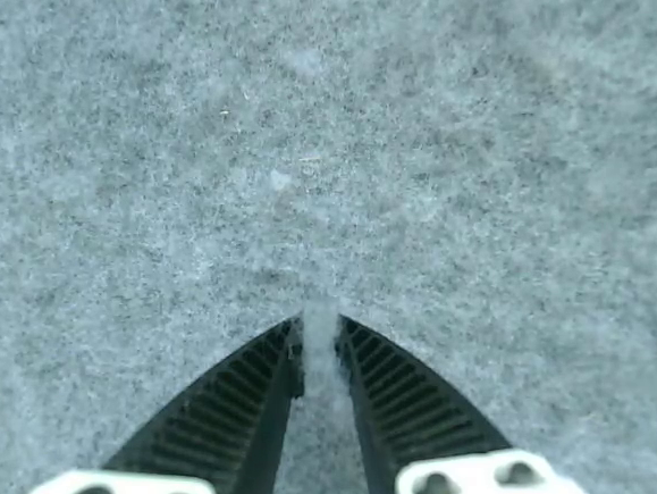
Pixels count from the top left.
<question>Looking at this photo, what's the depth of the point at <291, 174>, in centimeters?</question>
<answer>13.8</answer>
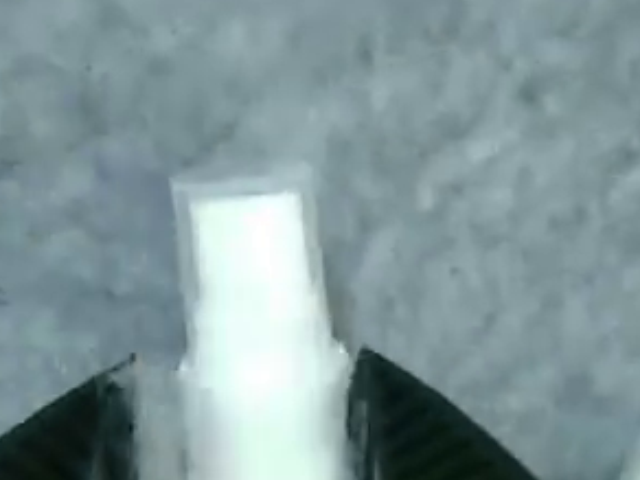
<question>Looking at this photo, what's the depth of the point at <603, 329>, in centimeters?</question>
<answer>14.0</answer>
